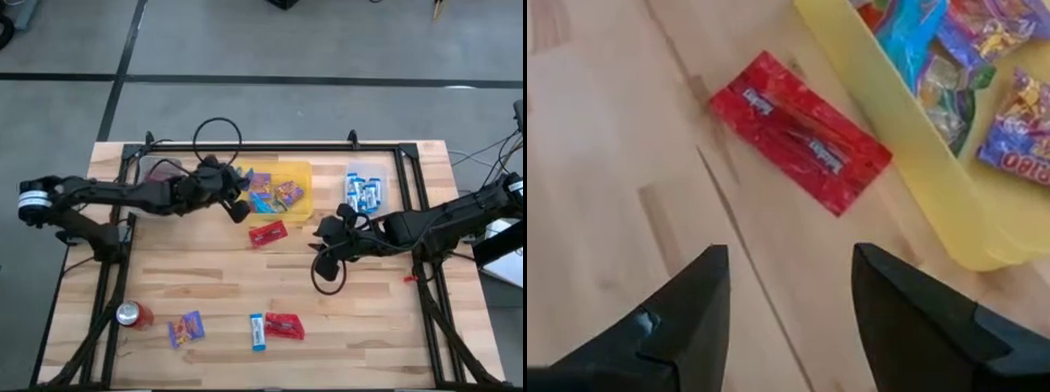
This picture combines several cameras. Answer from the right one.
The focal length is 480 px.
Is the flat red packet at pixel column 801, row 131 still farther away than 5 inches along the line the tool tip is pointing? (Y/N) Y
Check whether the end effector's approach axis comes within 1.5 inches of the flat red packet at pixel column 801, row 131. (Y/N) Y
